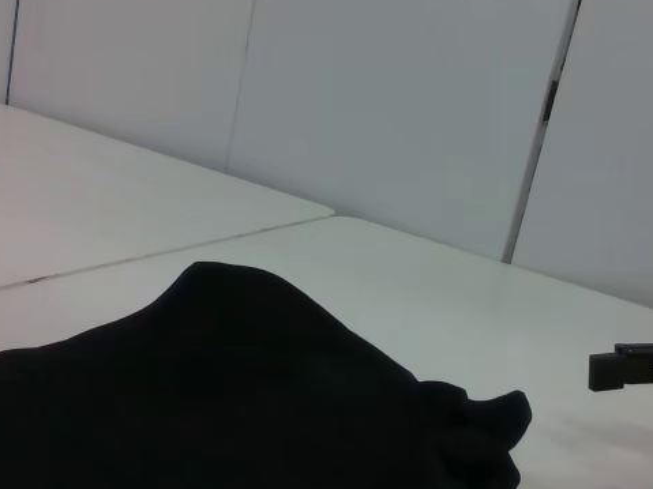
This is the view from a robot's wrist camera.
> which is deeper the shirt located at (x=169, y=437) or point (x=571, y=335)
point (x=571, y=335)
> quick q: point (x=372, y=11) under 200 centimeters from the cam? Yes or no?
Yes
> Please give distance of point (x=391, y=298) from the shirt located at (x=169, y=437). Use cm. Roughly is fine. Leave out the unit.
32
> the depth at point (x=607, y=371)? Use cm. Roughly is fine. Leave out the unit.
45
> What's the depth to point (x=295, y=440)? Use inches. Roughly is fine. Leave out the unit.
17
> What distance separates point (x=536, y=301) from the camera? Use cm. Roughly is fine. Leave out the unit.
77
